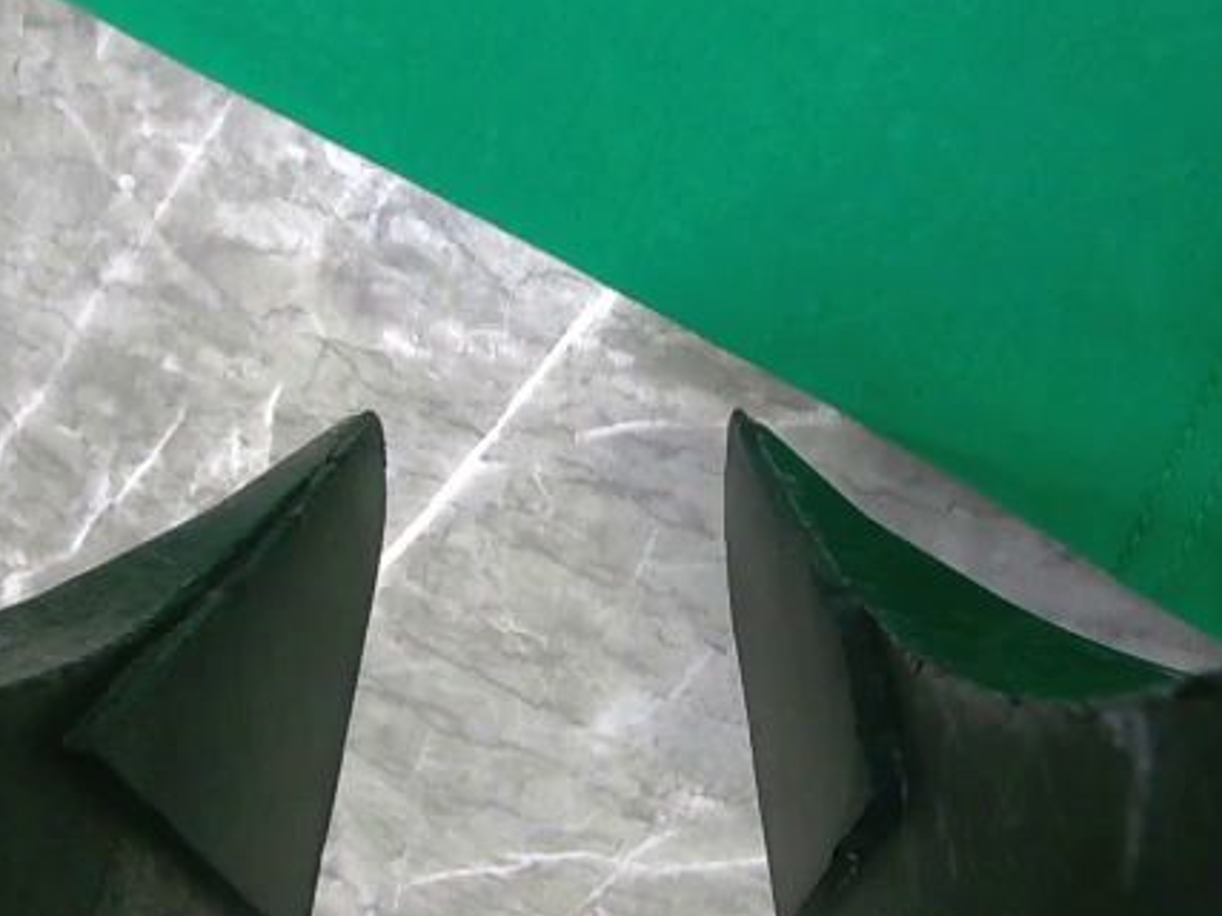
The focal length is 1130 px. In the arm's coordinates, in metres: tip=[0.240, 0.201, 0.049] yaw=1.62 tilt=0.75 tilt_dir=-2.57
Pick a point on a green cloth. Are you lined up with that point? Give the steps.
Green cloth: at (963, 10)
Going straight down, the gripper lands at: (659, 368)
Gap right in the picture ≈ 0.045 m
Gap up in the picture ≈ 0.056 m
Picture right, in the arm's axes = (cos(yaw), sin(yaw)) = (cos(1.62), sin(1.62)) = (-0.049, 0.999)
Picture up, in the arm's axes = (-sin(yaw), cos(yaw)) = (-0.999, -0.049)
Move = gap right * picture right + gap up * picture up = 0.045 * (-0.049, 0.999) + 0.056 * (-0.999, -0.049) = (-0.058, 0.042) m
Target = tip + move = (0.240, 0.201) + (-0.058, 0.042) = (0.182, 0.243) m
Length of the move = sqrt((-0.058)^2 + 0.042^2) = 0.072 m
Lined up (within 0.02 m)? 0.072 >= 0.02, so no
